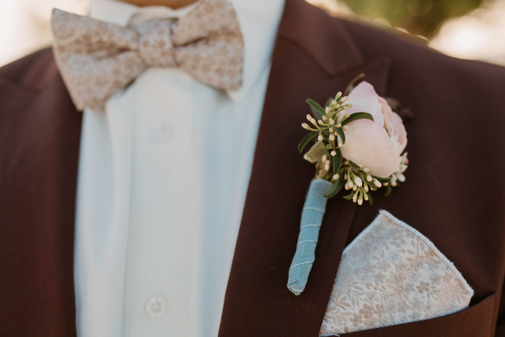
Query: How far is the bow tie knot near (156, 43) located from the blue ribbon wrap near (307, 236)? (in centimetres) Leave out the unit.
Result: 16.7
Query: So how far away from us is the boutonniere in this picture? (in centimetres) Leave out the unit.
Result: 30.7
Query: What's the boutonniere's width? (in centimetres) Leave out the unit.
Result: 5.7
Query: Length of the blue ribbon wrap (longest side)? (in centimetres) Leave out the unit.
Result: 6.7
Query: In this picture, how far from the camera is the green leaf near (357, 117)? (in centimetres) Leave out the unit.
Result: 28.8
Query: How wide is the bow tie knot near (156, 43) from the gripper's point of view? (in centimetres) Leave out the unit.
Result: 2.4
Query: Could you tell me how long the boutonniere is in the real world? (in centimetres) Leave out the unit.
Result: 11.6
Query: Where along the depth axis is the pale pink rose, counting from the camera? (in centimetres) Leave out the unit.
Result: 28.6
